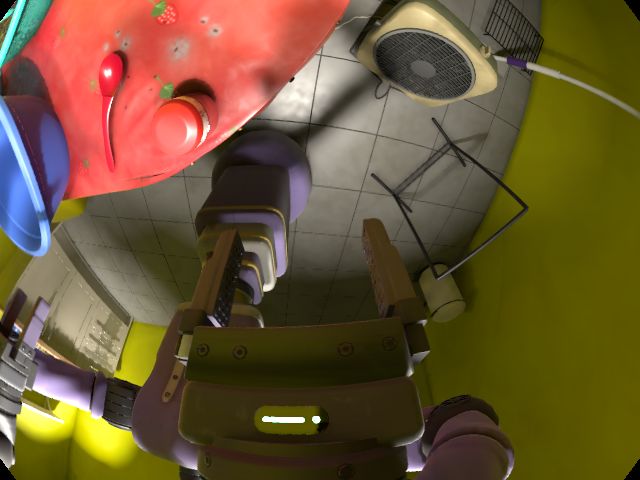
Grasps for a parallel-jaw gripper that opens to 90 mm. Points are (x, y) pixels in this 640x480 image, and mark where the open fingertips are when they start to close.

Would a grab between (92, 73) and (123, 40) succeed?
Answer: No

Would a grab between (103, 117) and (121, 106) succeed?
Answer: Yes

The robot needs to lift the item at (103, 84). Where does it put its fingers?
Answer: [[97, 107], [125, 115]]

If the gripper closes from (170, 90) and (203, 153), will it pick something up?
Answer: Yes

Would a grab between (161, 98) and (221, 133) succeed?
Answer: Yes

